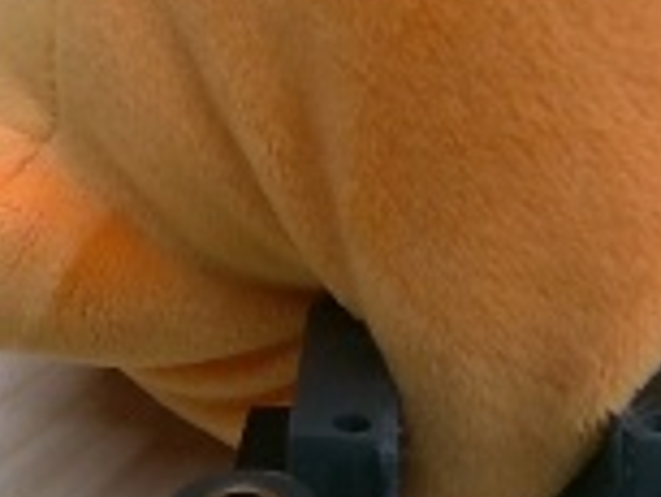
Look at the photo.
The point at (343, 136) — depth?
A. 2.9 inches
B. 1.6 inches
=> A. 2.9 inches
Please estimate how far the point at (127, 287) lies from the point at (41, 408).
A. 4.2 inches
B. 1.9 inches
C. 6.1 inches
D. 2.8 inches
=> B. 1.9 inches
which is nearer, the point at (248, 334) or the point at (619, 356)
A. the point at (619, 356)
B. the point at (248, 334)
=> A. the point at (619, 356)
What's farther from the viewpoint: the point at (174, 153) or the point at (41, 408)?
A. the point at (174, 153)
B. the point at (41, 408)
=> B. the point at (41, 408)
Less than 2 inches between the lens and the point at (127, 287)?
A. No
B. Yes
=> A. No
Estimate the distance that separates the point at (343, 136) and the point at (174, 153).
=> 0.7 inches
